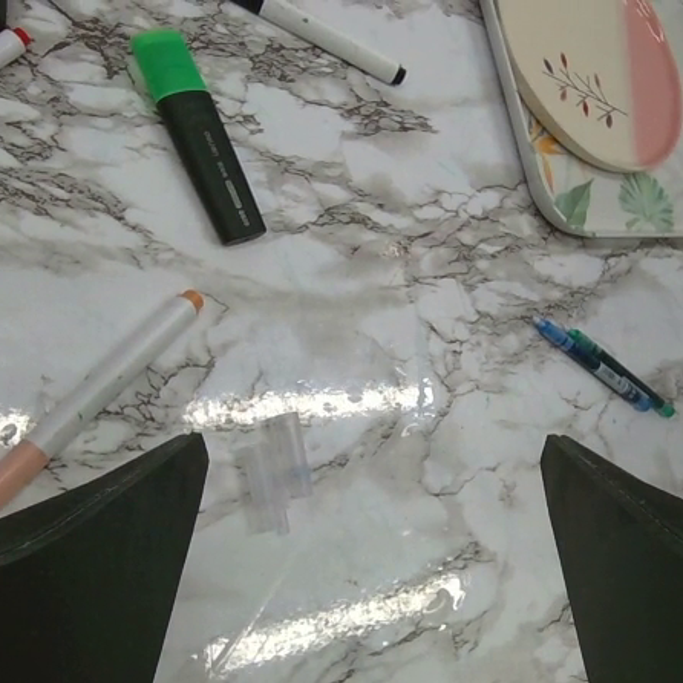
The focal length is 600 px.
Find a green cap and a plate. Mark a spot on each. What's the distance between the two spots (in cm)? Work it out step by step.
Green cap: at (166, 60), depth: about 28.2 cm
Plate: at (594, 65), depth: about 47.7 cm
Offset in the image plane: about 28.5 cm
Depth offset = 47.7 - 28.2 = 19.5 cm
Total distance = sqrt(offset in the image plane^2 + depth offset^2) = sqrt(28.5^2 + 19.5^2) = 34.5 cm
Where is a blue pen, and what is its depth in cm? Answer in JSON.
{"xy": [553, 333], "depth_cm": 39.8}
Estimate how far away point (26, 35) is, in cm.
25.9
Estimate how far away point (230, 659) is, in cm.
25.7
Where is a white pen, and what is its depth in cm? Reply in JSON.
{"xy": [305, 29], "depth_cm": 34.0}
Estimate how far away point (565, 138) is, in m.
0.436
